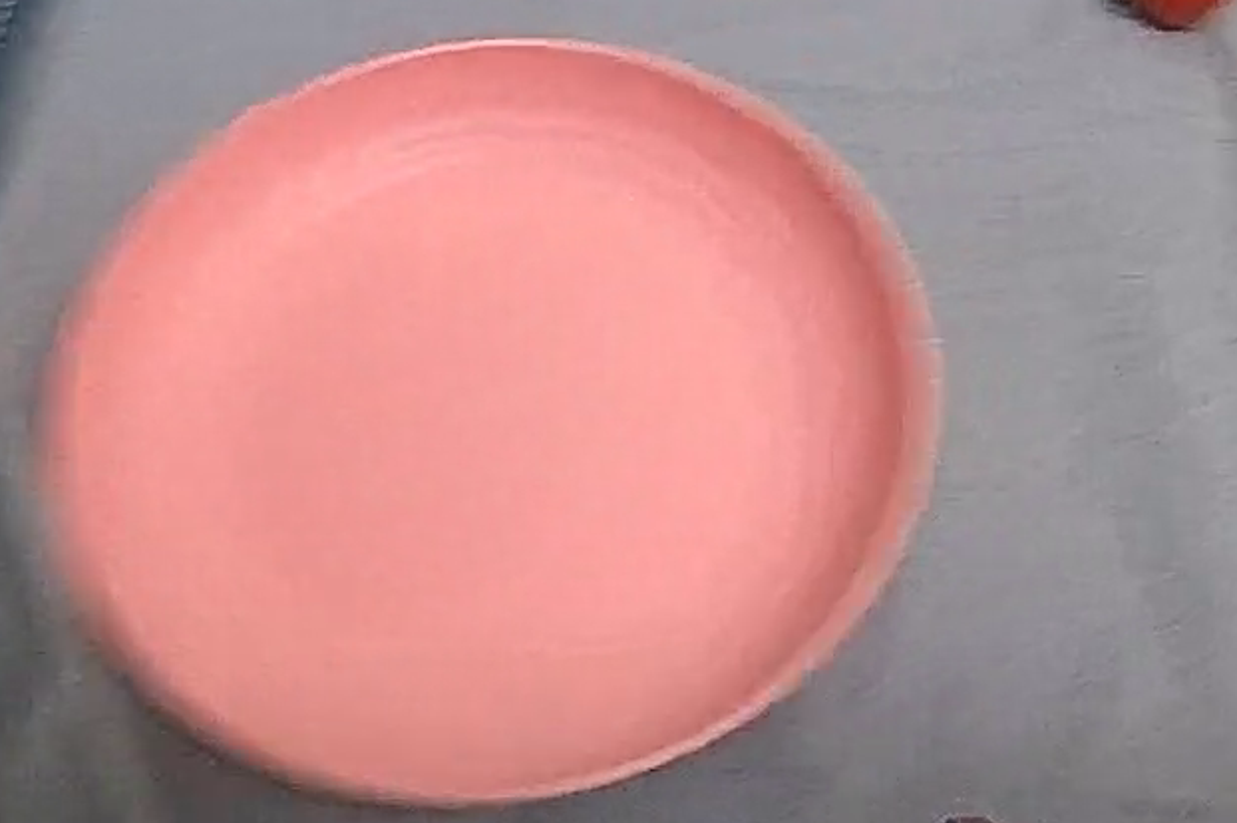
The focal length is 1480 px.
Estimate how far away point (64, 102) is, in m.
0.39
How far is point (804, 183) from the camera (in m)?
0.35
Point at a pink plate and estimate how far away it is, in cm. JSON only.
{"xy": [484, 416], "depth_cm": 35.0}
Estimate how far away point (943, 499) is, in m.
0.33
